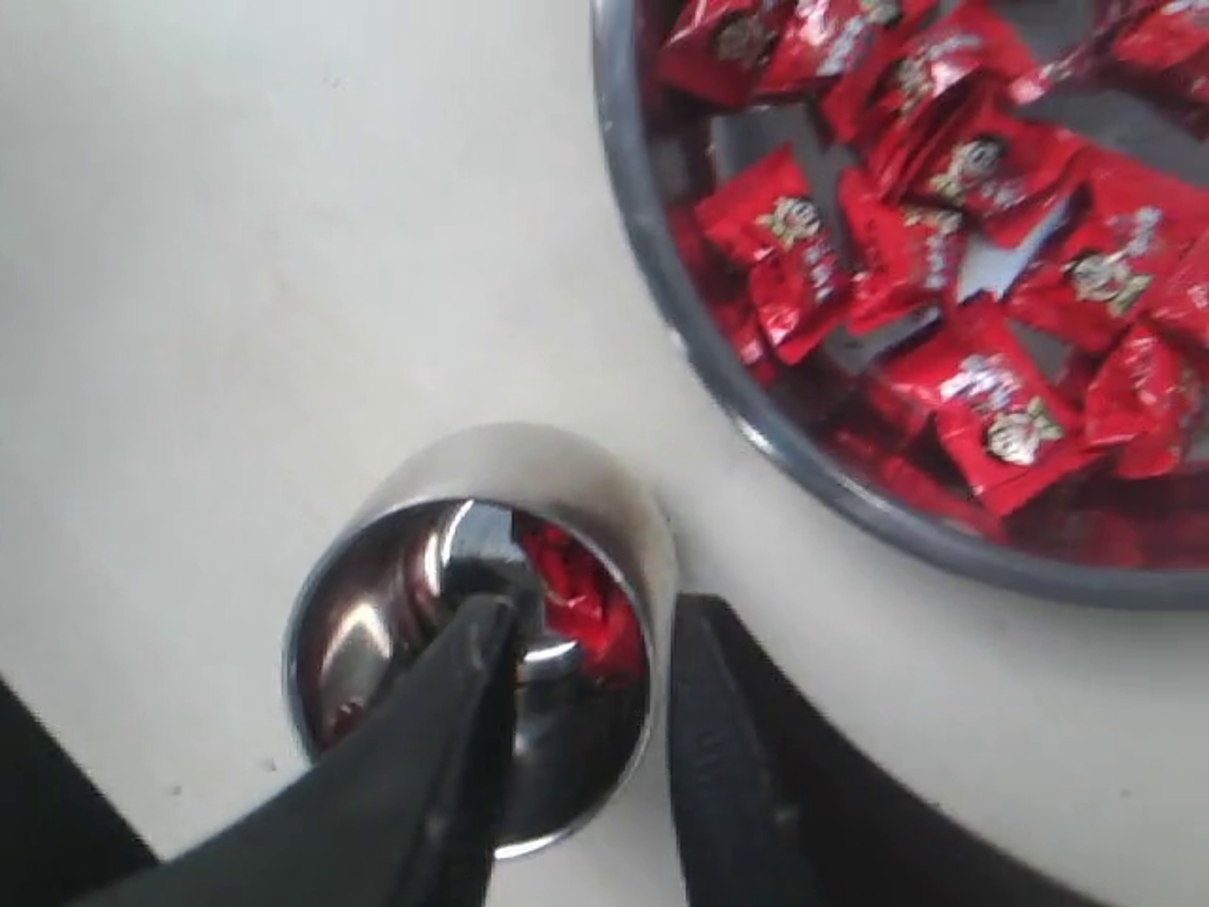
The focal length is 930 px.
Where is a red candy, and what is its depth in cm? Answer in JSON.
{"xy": [1009, 433], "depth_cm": 20.9}
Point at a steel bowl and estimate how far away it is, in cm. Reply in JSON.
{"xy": [669, 146], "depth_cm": 20.0}
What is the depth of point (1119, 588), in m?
0.19
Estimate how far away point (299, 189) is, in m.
0.23
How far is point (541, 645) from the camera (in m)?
0.22
